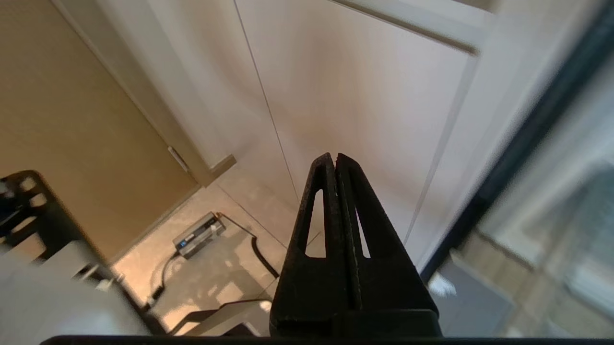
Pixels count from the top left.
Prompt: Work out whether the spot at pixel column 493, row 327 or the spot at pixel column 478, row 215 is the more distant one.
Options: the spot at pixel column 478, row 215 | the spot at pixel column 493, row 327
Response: the spot at pixel column 493, row 327

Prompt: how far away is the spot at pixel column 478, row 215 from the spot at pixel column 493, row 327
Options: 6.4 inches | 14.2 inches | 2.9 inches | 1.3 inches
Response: 14.2 inches

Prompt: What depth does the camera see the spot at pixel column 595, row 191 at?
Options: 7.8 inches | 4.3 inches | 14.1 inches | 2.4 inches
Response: 14.1 inches

